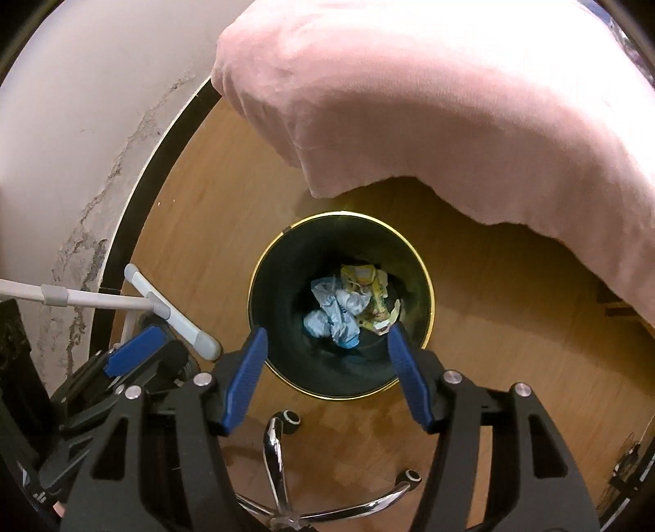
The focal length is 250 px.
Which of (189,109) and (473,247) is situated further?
(189,109)

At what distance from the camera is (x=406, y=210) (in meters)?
0.543

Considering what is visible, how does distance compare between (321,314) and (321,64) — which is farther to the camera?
(321,314)

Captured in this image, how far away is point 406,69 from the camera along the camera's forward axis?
5.88 inches

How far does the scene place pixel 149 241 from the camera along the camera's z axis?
2.370 feet

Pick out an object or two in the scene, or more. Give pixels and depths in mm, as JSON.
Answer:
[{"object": "pink bedspread", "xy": [450, 102], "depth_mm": 151}]

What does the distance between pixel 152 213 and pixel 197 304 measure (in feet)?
1.408

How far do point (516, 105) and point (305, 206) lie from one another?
520mm

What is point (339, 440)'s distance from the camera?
19.83 inches

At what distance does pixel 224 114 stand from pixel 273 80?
0.715 m

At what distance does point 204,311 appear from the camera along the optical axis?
2.056 feet

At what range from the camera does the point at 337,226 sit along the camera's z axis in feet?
1.171

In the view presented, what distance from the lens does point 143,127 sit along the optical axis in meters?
0.587

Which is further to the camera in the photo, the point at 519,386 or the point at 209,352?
the point at 209,352

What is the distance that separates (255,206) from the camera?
2.082ft

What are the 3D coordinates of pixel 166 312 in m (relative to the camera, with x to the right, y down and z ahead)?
(-0.476, 0.130, 0.616)

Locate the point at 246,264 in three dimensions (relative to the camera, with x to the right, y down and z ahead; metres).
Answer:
(-0.211, -0.011, 0.614)

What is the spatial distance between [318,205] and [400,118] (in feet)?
1.350
